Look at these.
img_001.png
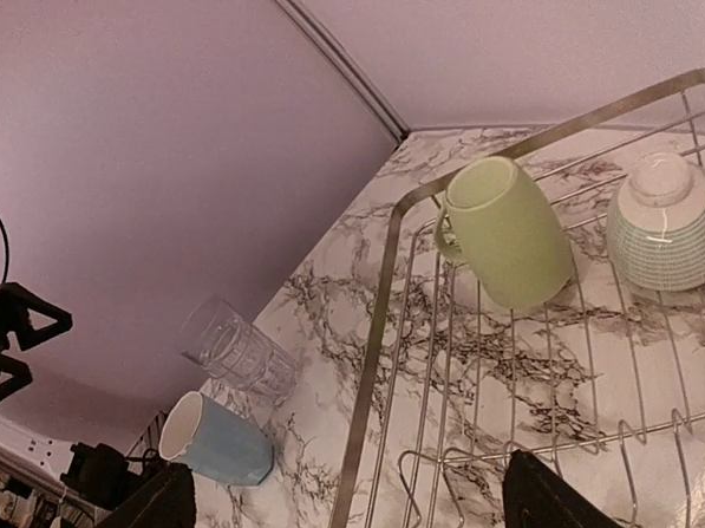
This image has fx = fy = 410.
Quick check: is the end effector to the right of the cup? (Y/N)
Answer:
N
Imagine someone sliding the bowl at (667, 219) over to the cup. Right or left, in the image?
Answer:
left
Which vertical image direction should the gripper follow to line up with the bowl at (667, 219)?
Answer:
up
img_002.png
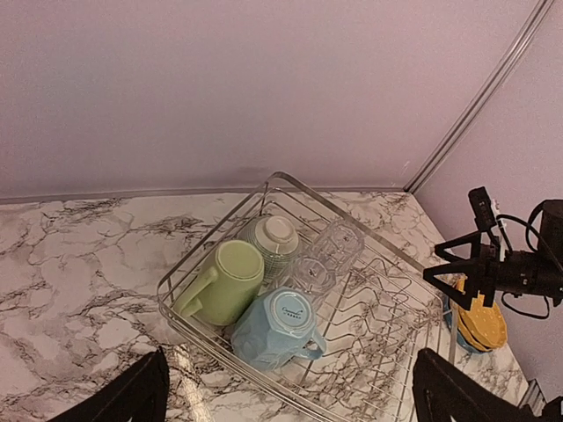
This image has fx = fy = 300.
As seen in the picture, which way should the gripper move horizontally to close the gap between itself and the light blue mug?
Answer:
left
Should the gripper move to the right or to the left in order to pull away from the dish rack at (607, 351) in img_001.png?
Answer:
left
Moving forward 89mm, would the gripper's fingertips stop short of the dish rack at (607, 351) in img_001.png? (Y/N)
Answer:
Y
